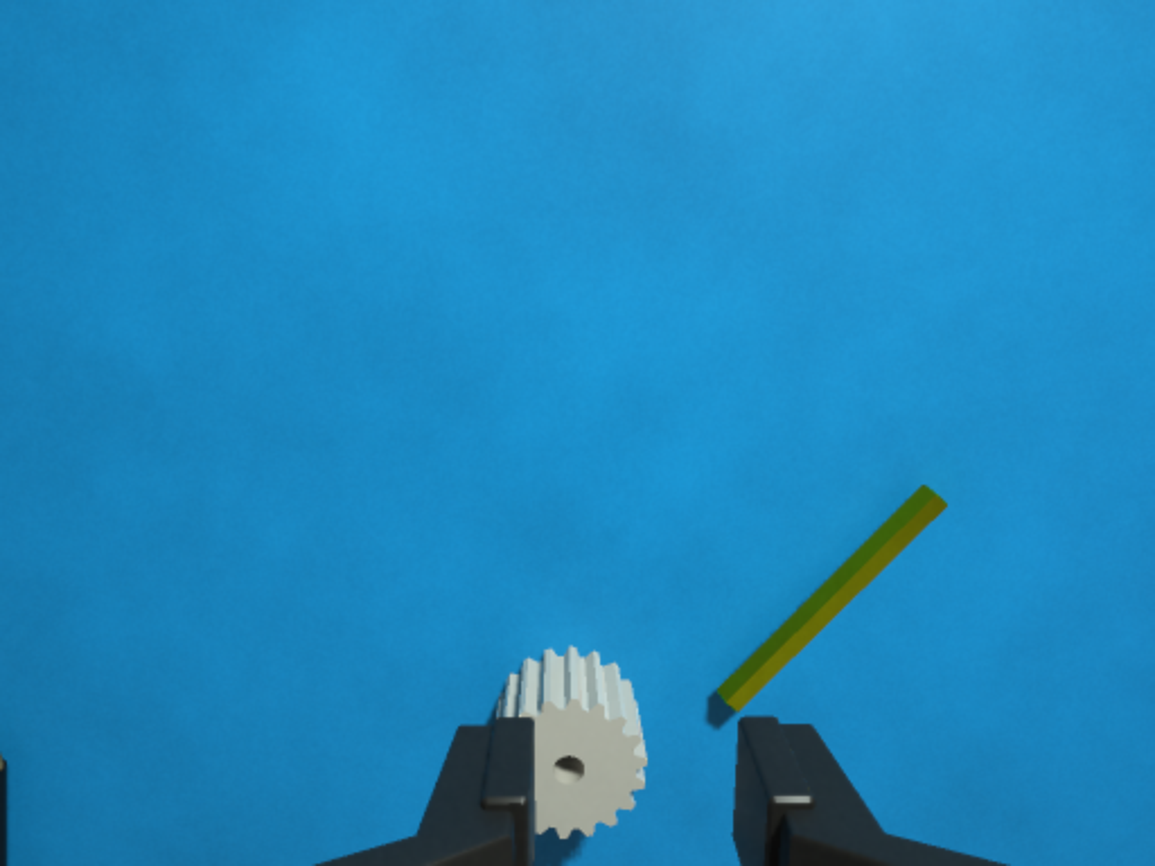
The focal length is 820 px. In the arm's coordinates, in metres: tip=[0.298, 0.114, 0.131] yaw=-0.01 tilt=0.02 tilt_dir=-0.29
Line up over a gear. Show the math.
Gear: pixel (583, 729)
Going straight down, the gripper lands at: (608, 606)
Offset right in the image ≈ -0.007 m
Offset up in the image ≈ -0.016 m
Image right, in the arm's axes = (cos(yaw), sin(yaw)) = (cos(-0.01), sin(-0.01)) = (1.000, -0.010)
Image up, in the arm's axes = (-sin(yaw), cos(yaw)) = (0.010, 1.000)
Move = offset right · image right + offset up · image up = -0.007 · (1.000, -0.010) + (-0.016) · (0.010, 1.000) = (-0.007, -0.016) m
New position = tip + move = (0.298, 0.114) + (-0.007, -0.016) = (0.291, 0.098) m
Distance to move = √((-0.007)² + (-0.016)²) = 0.017 m
Lined up before moving (within 0.02 m)? 0.017 < 0.02, so yes
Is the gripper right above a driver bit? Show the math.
Driver bit: pixel (833, 596)
Going straight down, the gripper lands at: (608, 606)
Offset right in the image ≈ 0.047 m
Offset up in the image ≈ 0.005 m
Image right, in the arm's axes = (cos(yaw), sin(yaw)) = (cos(-0.01), sin(-0.01)) = (1.000, -0.010)
Image up, in the arm's axes = (-sin(yaw), cos(yaw)) = (0.010, 1.000)
Move = offset right · image right + offset up · image up = 0.047 · (1.000, -0.010) + 0.005 · (0.010, 1.000) = (0.047, 0.005) m
New position = tip + move = (0.298, 0.114) + (0.047, 0.005) = (0.345, 0.119) m
Distance to move = √(0.047² + 0.005²) = 0.047 m
Lined up (within 0.02 m)? 0.047 ≥ 0.02, so no
